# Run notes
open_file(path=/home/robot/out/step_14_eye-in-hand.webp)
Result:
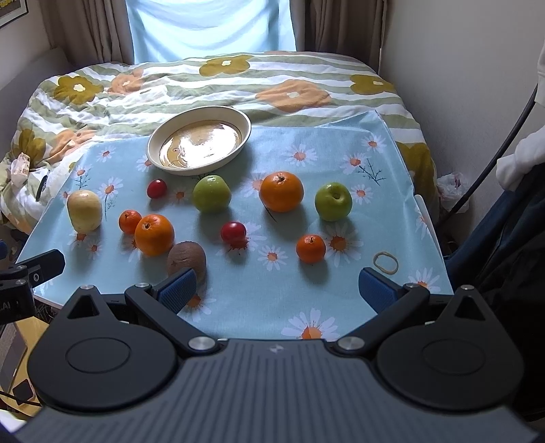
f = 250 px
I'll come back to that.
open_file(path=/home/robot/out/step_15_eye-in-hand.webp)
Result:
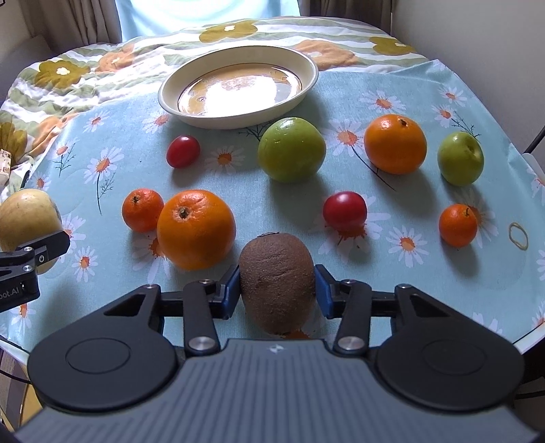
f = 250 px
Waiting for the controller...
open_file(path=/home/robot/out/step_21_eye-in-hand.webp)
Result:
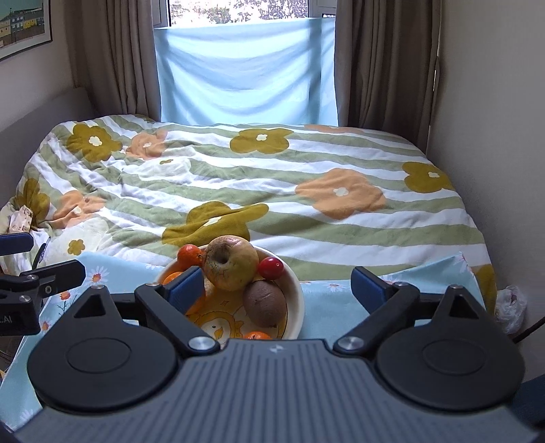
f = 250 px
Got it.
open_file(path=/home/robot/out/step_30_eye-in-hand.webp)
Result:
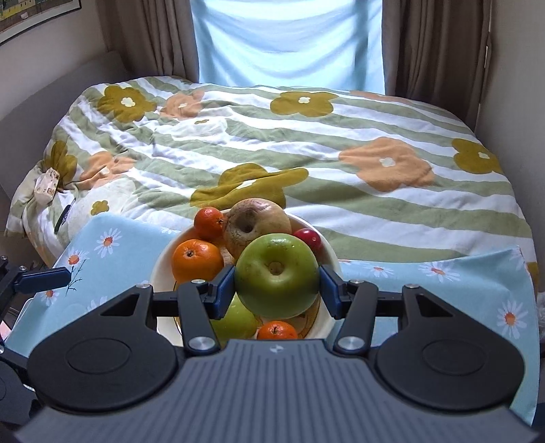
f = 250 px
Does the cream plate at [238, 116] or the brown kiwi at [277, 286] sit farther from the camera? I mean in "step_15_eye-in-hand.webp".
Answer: The cream plate
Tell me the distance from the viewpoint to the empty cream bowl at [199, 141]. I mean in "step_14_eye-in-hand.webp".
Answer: About 18.1 inches
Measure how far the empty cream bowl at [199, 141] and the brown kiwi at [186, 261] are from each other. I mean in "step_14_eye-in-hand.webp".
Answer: About 10.4 inches
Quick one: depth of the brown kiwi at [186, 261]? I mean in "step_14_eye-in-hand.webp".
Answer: About 11.0 inches
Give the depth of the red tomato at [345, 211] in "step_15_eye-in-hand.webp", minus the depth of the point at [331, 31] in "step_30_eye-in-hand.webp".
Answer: -36.3 inches
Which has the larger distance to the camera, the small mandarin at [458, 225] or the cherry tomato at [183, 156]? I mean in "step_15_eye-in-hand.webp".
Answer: The cherry tomato
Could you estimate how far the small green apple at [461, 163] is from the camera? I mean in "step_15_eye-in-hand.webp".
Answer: About 7.1 inches
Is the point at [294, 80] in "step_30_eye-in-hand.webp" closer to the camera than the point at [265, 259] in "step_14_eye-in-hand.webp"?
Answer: No
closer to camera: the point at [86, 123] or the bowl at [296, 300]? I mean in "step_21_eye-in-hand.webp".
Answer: The bowl at [296, 300]
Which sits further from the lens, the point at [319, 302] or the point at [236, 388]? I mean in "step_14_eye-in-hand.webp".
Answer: The point at [319, 302]
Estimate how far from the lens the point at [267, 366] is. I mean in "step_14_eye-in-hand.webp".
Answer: About 1.9 inches
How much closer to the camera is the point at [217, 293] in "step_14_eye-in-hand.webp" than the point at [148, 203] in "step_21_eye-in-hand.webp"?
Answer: 20.0 inches
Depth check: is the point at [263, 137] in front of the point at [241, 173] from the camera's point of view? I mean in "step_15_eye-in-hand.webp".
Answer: Yes
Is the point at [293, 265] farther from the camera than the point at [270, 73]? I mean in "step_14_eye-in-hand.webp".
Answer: No
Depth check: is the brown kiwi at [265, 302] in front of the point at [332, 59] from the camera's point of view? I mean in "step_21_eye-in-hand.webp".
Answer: Yes
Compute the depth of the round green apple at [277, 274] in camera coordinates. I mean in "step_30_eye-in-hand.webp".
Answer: About 4.7 inches
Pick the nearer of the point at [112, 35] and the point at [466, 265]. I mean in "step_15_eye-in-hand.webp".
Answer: The point at [466, 265]
